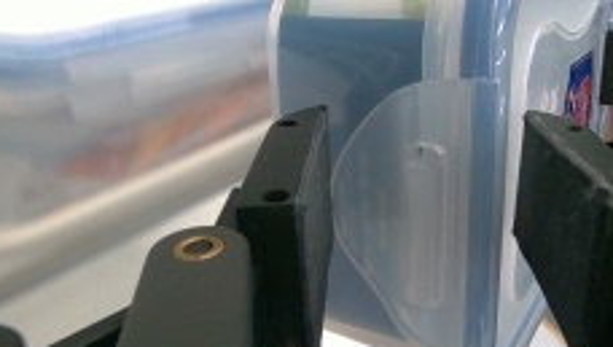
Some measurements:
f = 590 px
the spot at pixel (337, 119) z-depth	5.6 inches.
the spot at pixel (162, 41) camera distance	5.2 inches.
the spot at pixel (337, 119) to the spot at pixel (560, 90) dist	2.6 inches.
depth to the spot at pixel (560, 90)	6.1 inches.
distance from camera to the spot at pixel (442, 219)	4.9 inches.
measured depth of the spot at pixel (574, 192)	3.3 inches.
